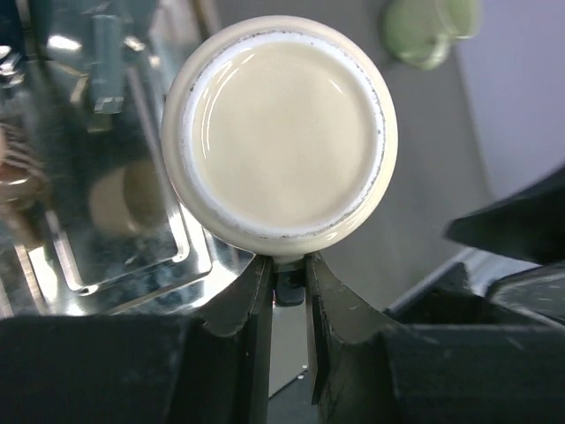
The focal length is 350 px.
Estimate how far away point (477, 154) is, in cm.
59.3
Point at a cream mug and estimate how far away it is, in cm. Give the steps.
Position in the image: (279, 136)
Edge pixels: (195, 51), (364, 220)
Apparent size = √((364 − 195)² + (220 − 51)²) = 239 px
True size ≈ 8.0 cm
Distance = focal length × true size ÷ apparent size = 350 × 8.0 ÷ 239 = 11.7 cm
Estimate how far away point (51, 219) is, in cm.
25.1
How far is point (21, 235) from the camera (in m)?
0.241
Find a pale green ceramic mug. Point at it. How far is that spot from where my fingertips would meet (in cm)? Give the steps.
Where the fingertips would meet: pixel (289, 257), depth ≈ 14.9 cm
Pale green ceramic mug: pixel (420, 28), depth ≈ 41.7 cm
Forward = object depth − fingertip depth = 41.7 − 14.9 = 26.8 cm
Right of the fingertips ≈ 16.2 cm
Down from the fingertips ≈ -24.4 cm
Straight-line distance = √(forward² + right² + down²) = √(26.8² + 16.2² + (-24.4)²) = 39.7 cm
